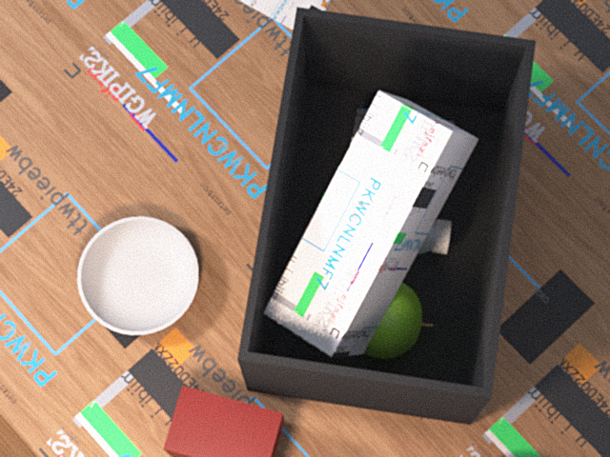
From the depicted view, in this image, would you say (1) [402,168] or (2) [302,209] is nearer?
(1) [402,168]

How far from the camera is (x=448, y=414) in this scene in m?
1.276

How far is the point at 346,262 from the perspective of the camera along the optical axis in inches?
47.49

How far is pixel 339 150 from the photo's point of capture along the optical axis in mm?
1380

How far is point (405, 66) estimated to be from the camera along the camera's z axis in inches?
51.57

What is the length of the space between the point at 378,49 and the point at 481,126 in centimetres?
15.5

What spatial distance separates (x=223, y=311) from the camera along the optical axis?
4.415 feet

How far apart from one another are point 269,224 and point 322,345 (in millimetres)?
109

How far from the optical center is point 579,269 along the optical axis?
53.25 inches

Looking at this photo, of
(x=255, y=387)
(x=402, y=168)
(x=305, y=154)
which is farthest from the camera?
(x=305, y=154)

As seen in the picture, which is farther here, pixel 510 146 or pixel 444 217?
pixel 444 217

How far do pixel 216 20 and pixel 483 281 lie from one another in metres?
0.360

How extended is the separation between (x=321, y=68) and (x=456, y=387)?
0.345 m

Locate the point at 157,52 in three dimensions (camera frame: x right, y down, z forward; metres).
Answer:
(-0.140, -0.167, 1.409)

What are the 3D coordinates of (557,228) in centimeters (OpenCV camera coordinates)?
(23.1, 0.0, 136.2)

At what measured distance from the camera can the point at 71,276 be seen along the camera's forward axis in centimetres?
135.5

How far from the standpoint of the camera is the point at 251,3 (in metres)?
1.421
